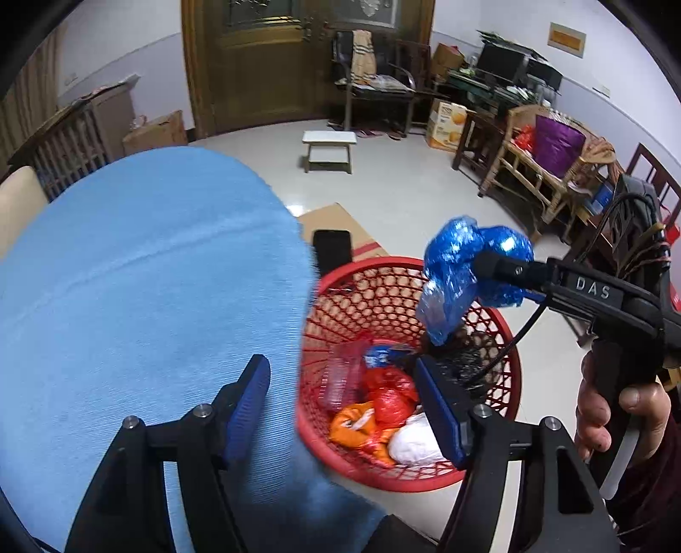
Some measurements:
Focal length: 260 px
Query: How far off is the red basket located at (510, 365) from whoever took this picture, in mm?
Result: approximately 218 mm
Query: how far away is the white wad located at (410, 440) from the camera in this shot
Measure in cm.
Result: approximately 18.1 cm
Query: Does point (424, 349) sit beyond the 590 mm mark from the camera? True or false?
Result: false
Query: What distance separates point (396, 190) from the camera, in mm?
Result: approximately 1346 mm
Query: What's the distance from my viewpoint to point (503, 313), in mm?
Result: approximately 894 mm
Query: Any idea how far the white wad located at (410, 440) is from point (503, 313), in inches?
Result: approximately 36.6 in
